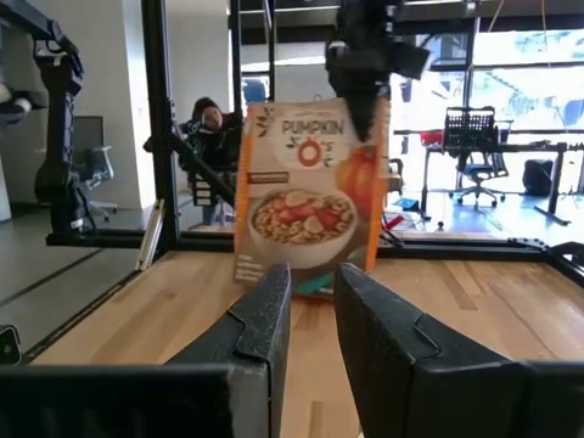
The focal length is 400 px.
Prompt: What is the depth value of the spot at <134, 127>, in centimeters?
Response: 382.6 centimeters

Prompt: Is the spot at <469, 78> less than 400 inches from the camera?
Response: yes

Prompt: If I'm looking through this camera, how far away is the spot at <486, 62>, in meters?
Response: 4.362 meters

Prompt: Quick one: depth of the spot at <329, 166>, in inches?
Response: 22.2 inches

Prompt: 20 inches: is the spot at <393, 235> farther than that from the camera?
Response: yes

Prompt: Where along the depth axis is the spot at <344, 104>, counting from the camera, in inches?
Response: 21.9 inches

